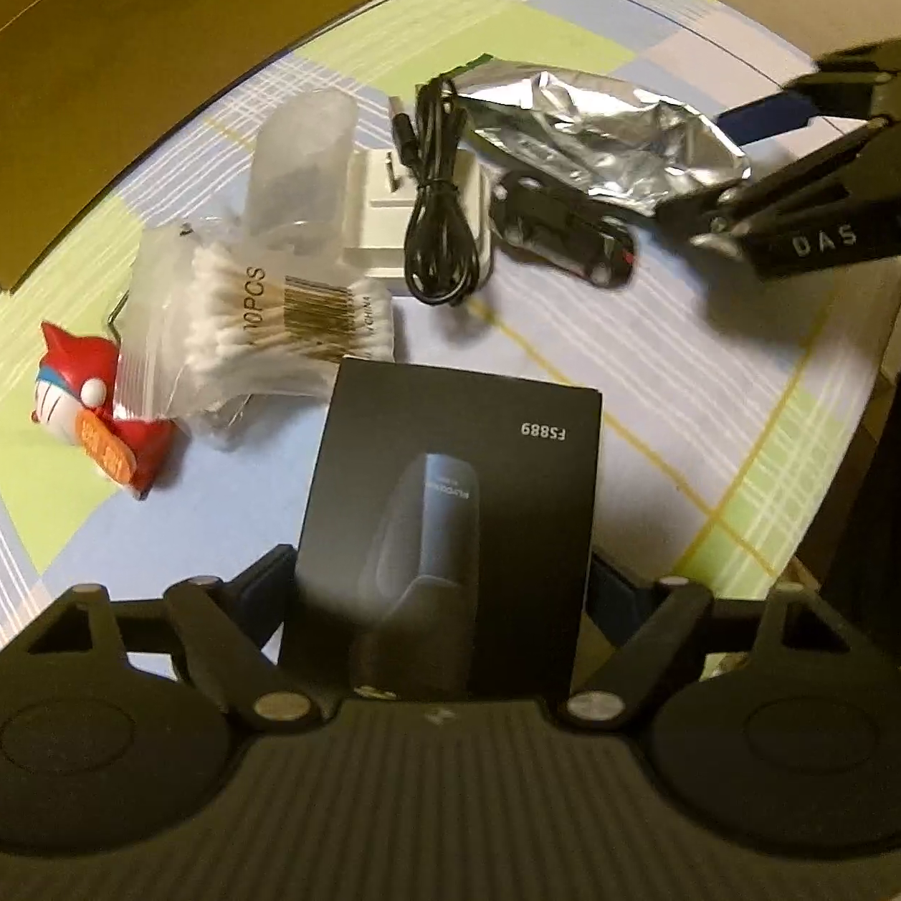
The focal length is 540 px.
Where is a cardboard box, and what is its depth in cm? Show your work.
Location: (445, 559)
Opposite edges: (303, 526), (588, 566)
Size in pixels = √((588 − 303)² + (566 − 526)²) = 288 px
Actual size ≈ 7.4 cm
Distance from the camera = focal length × actual size ÷ size in pixels = 540 × 7.4 ÷ 288 = 13.9 cm
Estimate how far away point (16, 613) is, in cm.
17.3
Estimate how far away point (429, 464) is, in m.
0.138
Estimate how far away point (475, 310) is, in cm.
20.8
